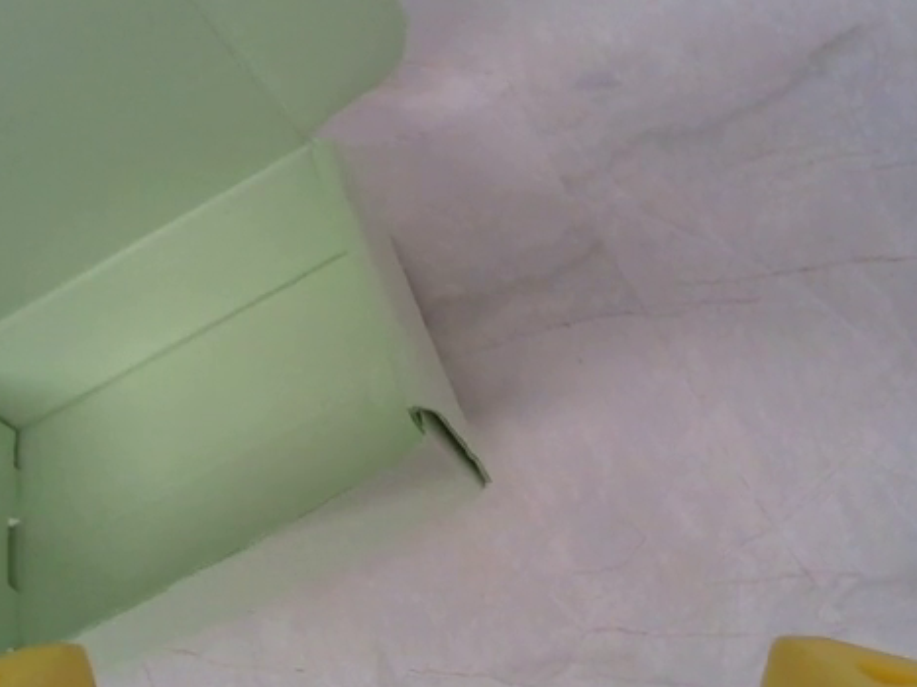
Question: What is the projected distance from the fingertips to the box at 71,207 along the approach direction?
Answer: 5.0 inches

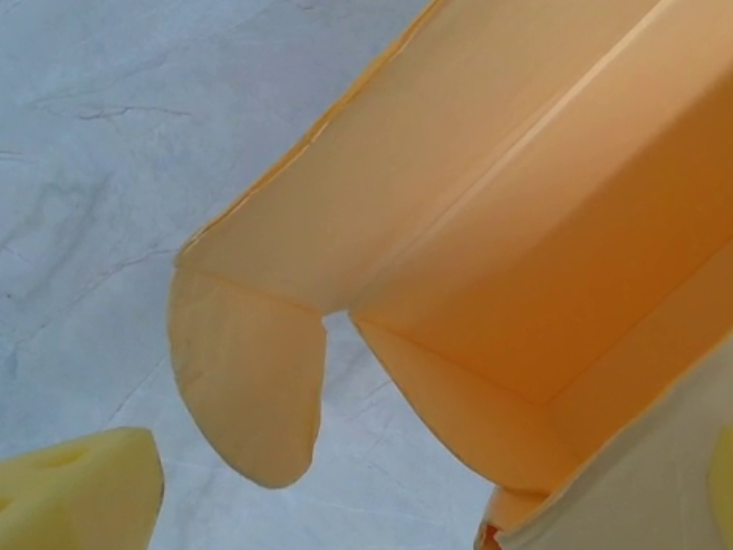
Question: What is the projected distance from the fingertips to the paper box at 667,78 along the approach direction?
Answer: 2.6 inches

